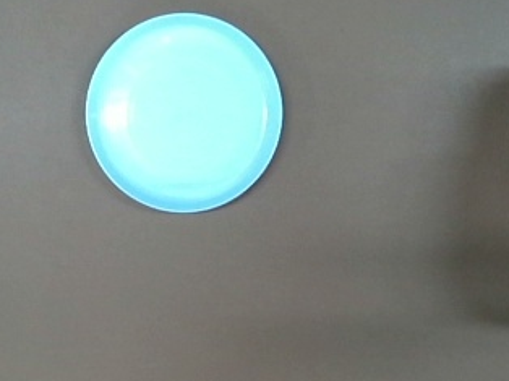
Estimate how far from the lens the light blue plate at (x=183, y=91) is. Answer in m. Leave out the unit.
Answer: 0.602
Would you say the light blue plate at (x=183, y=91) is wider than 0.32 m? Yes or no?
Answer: no
